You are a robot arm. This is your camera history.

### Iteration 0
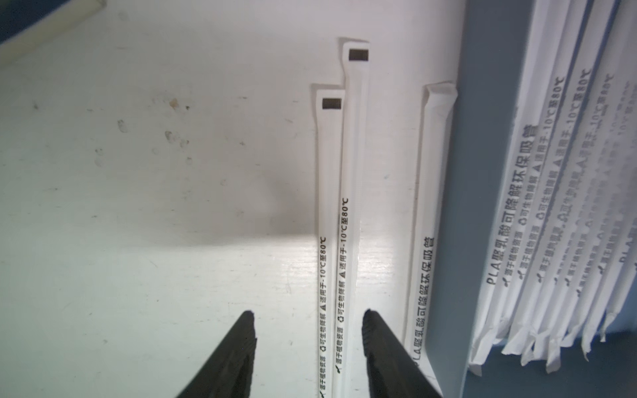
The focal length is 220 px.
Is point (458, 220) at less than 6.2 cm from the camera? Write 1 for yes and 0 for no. 0
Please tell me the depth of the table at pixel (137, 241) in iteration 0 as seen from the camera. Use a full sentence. The picture puts the table at pixel (137, 241) in iteration 0 at a depth of 12.2 cm.
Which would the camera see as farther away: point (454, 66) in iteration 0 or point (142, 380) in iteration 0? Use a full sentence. Checking point (454, 66) in iteration 0 against point (142, 380) in iteration 0, the farther from the camera turns out to be point (142, 380) in iteration 0.

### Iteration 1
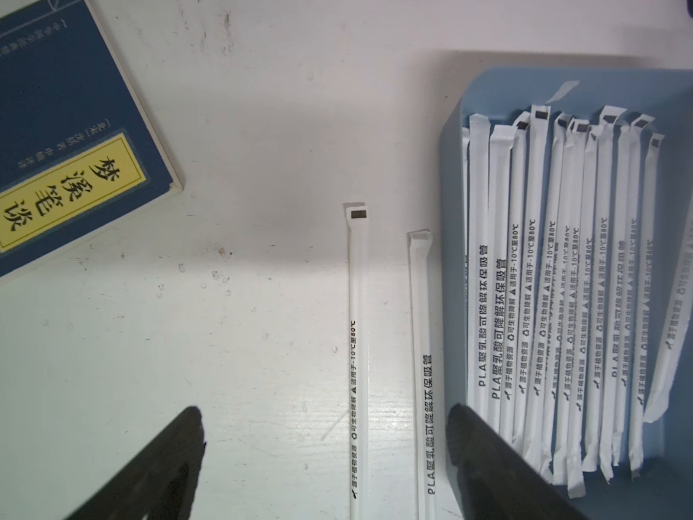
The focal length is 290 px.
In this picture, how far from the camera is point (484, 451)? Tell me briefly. Looking through the camera, point (484, 451) is about 8.0 cm away.

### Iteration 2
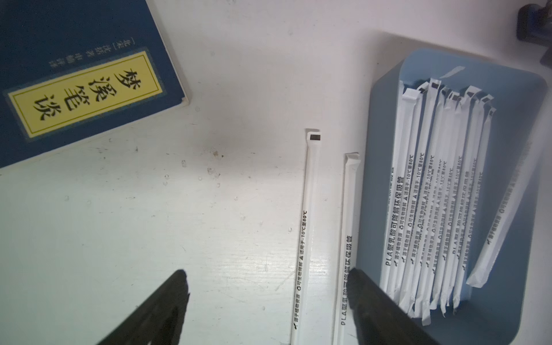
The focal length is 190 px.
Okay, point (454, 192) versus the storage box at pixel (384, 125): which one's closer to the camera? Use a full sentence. In the comparison between point (454, 192) and the storage box at pixel (384, 125), the closer to the camera is the storage box at pixel (384, 125).
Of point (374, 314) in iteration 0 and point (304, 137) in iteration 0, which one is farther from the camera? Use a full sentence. Of point (304, 137) in iteration 0 and point (374, 314) in iteration 0, the one farther from the camera is point (304, 137) in iteration 0.
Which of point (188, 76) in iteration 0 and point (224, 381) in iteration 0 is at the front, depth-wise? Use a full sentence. Looking at point (188, 76) in iteration 0 and point (224, 381) in iteration 0, what sits nearer the lens is point (224, 381) in iteration 0.
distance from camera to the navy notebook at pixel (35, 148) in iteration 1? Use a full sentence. From where the picture was taken, the navy notebook at pixel (35, 148) in iteration 1 is about 16.4 cm away.
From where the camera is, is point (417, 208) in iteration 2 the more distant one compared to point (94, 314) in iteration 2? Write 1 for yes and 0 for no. 1
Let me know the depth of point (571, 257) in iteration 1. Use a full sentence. Point (571, 257) in iteration 1 appears at a camera distance of 21.1 cm.
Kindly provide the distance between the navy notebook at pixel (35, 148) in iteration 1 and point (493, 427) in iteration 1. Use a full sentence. The estimated distance from point (493, 427) in iteration 1 to the navy notebook at pixel (35, 148) in iteration 1 is 33.5 cm.
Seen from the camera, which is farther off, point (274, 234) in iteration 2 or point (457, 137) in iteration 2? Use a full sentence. In terms of distance to the camera, between point (274, 234) in iteration 2 and point (457, 137) in iteration 2 the larger belongs to point (457, 137) in iteration 2.
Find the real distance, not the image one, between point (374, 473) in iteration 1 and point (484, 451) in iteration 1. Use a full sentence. Point (374, 473) in iteration 1 and point (484, 451) in iteration 1 sit about 15.4 cm from each other.
